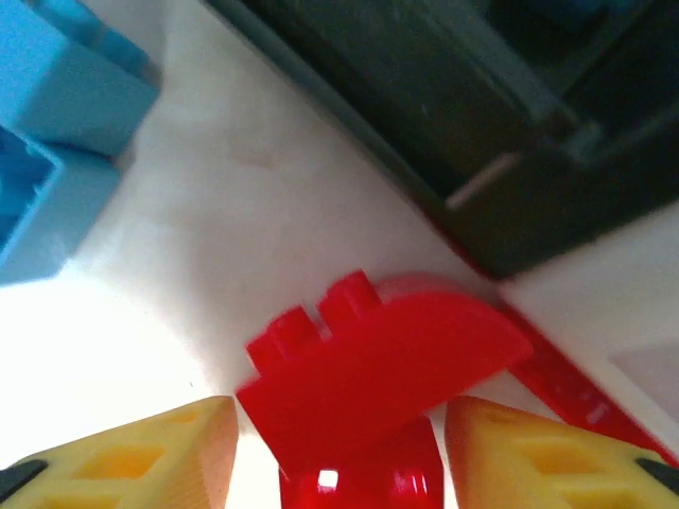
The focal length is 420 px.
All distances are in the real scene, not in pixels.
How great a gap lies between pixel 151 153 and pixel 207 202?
0.060ft

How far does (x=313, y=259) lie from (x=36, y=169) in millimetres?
61

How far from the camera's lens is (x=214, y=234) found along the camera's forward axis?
10.1 cm

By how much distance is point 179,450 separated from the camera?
0.219ft

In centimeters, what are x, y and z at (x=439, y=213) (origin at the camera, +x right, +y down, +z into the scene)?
(1.6, -0.7, 6.5)

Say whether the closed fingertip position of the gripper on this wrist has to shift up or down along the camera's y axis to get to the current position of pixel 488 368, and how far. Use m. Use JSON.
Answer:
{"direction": "up", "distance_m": 0.018}

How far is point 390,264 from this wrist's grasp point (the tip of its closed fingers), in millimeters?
36

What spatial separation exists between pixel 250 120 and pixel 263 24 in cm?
3.5

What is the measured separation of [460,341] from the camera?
0.067 m

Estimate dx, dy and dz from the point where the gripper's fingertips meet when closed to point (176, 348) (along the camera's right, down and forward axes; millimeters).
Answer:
(-42, -13, 12)

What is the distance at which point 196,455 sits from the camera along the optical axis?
0.069m

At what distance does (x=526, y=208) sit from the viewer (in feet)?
0.188

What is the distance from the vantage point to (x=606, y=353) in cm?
6.1

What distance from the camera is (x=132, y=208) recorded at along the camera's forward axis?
103mm

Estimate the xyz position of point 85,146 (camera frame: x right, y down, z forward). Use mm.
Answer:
(-55, -24, 89)

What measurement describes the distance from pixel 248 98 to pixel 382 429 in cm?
7.8

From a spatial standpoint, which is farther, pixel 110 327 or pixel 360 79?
pixel 110 327

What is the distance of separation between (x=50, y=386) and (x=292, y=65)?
10.4 centimetres

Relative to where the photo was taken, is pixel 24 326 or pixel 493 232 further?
pixel 24 326

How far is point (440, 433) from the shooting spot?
0.334 ft

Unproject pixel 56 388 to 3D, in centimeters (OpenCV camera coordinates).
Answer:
(-7.5, 3.4, 10.9)

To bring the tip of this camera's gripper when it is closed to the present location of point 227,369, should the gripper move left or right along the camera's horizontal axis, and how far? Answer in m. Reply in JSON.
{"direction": "left", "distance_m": 0.029}

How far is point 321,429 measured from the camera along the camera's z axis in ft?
0.236

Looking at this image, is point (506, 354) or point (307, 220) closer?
point (506, 354)
